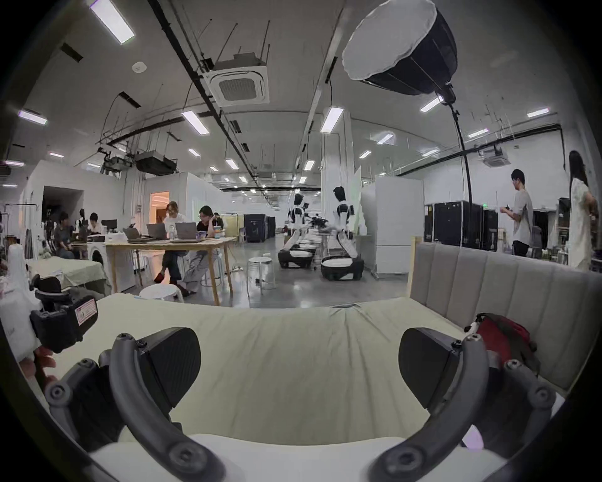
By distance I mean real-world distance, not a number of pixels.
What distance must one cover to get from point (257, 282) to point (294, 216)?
1534 mm

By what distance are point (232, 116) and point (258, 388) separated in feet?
24.74

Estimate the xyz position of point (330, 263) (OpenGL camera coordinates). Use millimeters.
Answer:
(480, -351, -2824)

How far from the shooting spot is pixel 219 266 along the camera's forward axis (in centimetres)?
253.3

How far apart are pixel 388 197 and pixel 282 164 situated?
6837 mm

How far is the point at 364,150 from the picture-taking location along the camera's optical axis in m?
7.06

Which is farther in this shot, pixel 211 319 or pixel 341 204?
pixel 341 204

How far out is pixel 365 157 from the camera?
7.44 metres

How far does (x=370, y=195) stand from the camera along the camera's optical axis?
3089 millimetres

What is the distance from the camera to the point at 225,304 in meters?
1.90

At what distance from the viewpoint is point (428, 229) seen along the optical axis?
3.74m

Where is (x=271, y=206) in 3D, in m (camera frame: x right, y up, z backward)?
(-1.351, 1.606, -8.112)

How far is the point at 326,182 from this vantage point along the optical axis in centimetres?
565.3

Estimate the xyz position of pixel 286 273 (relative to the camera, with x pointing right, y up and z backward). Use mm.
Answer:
(-273, -605, -3271)

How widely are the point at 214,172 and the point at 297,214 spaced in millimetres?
6709

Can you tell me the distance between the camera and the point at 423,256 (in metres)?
0.85

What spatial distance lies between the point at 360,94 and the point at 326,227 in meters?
4.72

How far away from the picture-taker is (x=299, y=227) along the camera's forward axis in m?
3.60

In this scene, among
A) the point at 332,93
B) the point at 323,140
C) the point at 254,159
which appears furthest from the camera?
the point at 254,159

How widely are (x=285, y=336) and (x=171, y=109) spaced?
275.16 inches

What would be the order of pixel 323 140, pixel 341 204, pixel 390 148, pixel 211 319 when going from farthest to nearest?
pixel 390 148, pixel 323 140, pixel 341 204, pixel 211 319

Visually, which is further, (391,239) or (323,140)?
(323,140)
